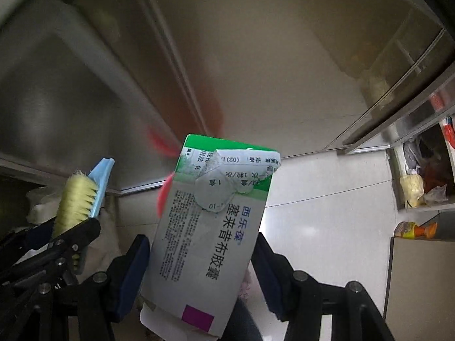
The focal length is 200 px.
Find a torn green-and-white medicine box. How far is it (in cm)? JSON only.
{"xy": [208, 240], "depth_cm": 9.3}
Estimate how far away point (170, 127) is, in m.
0.299
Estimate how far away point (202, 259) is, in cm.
9.2
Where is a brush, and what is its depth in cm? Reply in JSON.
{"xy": [80, 200], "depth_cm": 14.7}
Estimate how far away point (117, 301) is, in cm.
6.1
